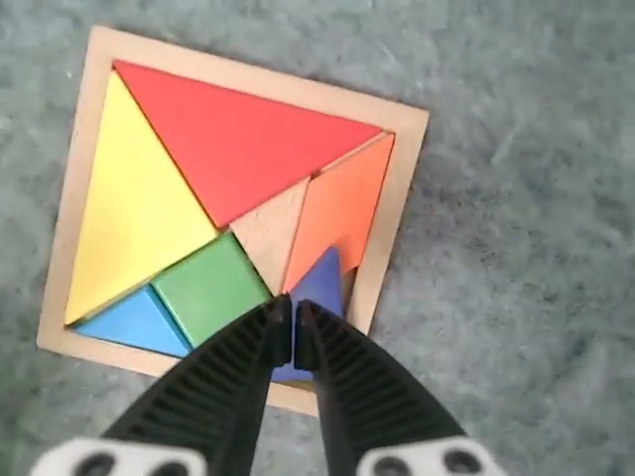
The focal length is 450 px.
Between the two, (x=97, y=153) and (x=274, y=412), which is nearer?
(x=97, y=153)

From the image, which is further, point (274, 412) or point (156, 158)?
point (274, 412)

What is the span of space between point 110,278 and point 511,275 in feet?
0.497

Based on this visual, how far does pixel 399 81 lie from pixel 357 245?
0.061 meters

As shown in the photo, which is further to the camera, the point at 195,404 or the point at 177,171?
the point at 177,171

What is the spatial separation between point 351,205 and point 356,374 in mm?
77

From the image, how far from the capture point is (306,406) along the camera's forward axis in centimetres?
17.4

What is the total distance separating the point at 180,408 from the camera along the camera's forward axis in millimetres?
85

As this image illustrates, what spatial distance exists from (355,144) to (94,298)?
113 millimetres

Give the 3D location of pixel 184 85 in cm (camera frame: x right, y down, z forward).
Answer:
(-4.5, -5.1, 15.8)

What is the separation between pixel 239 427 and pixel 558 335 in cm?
14.1

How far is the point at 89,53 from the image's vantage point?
158 millimetres

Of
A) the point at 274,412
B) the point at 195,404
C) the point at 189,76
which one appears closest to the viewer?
the point at 195,404

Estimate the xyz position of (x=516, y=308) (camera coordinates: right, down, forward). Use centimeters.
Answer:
(7.9, 2.9, 17.4)

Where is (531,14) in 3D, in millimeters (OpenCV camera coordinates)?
(77, -76, 158)

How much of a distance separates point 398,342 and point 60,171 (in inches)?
5.81

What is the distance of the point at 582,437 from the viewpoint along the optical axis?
17.9cm

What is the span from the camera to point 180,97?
0.521 feet

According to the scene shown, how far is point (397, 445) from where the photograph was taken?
0.078 meters

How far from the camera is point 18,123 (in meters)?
0.173

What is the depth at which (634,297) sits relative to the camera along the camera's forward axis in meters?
0.171

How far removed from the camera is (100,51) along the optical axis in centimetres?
15.7

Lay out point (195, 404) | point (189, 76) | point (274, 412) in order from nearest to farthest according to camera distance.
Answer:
point (195, 404), point (189, 76), point (274, 412)
